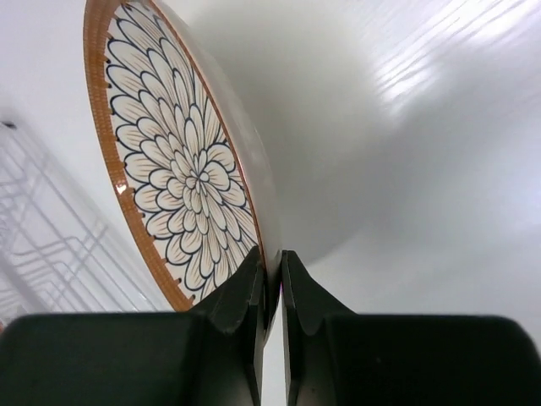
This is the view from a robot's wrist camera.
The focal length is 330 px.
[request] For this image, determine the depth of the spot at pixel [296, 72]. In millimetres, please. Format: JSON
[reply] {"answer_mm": 221}
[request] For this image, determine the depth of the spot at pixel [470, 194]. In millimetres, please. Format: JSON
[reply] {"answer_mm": 202}
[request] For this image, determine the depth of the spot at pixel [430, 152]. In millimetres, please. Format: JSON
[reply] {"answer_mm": 203}
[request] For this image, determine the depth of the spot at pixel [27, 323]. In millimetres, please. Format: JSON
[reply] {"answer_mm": 33}
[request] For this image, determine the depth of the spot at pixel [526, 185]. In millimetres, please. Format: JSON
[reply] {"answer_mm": 188}
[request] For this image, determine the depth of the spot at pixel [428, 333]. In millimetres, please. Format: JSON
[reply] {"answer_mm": 32}
